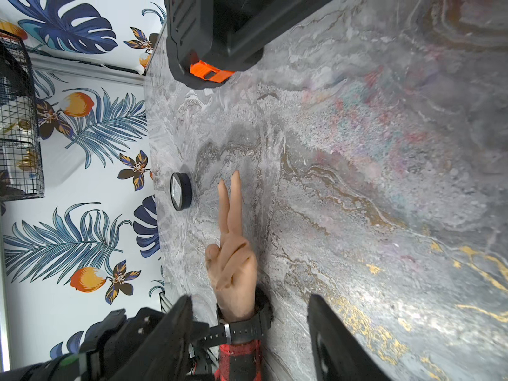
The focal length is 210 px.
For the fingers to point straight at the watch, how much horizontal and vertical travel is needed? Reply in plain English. In the wrist camera view, aligning the jaws with the watch takes a move of 16mm left and 167mm down.
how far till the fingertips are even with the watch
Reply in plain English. For the fingertips to be even with the watch, the arm must advance 90mm.
